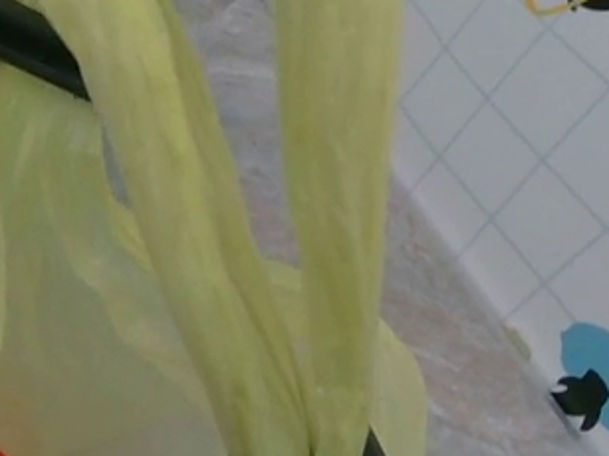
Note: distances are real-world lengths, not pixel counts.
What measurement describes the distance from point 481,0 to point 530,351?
305mm

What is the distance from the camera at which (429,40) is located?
72.2 cm

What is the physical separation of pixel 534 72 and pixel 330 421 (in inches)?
24.21

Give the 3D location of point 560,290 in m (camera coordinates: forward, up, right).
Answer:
(0.634, -0.048, 0.204)

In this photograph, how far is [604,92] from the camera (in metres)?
0.600

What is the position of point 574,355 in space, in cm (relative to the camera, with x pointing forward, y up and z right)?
(62.7, -9.9, 21.1)

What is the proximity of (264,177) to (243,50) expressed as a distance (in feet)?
0.622

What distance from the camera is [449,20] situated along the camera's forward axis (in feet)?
2.317

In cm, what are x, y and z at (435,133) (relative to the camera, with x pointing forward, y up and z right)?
(72.1, 8.8, 12.2)

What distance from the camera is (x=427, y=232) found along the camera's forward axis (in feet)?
2.229

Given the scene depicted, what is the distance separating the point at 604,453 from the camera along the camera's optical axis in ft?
2.004

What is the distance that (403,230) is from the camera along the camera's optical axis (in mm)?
660

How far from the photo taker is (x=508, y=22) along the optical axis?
0.660m

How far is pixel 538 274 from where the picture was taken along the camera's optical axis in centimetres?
64.8

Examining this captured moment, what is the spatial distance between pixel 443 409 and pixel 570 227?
19.6 cm

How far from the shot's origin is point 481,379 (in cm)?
56.9
